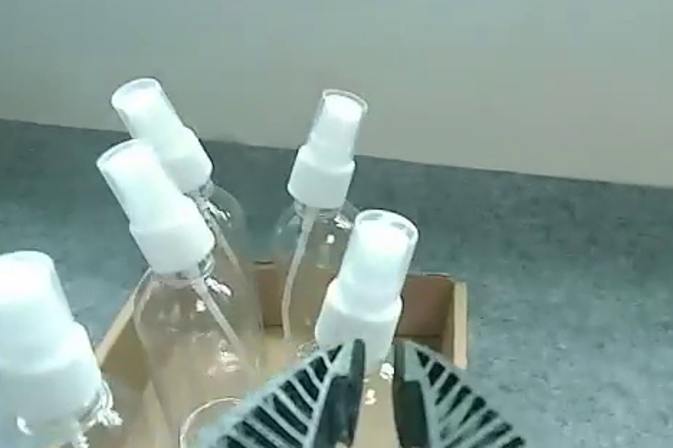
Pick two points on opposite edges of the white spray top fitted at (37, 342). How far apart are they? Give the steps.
Actual size ≈ 4.7 cm
Opposite edges: (8, 254), (64, 420)
Size in pixels = sqrt((64 - 8)^2 + (420 - 254)^2) = 175 px
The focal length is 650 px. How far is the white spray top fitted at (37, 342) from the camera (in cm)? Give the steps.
Distance = focal length * actual size / size in pixels = 650 * 4.7 / 175 = 17.5 cm
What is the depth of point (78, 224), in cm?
40.1
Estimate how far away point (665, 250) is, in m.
0.406
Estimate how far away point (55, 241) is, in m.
0.387
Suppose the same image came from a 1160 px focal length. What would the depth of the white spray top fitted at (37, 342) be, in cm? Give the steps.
Distance = focal length * actual size / size in pixels = 1160 * 4.7 / 175 = 31.2 cm
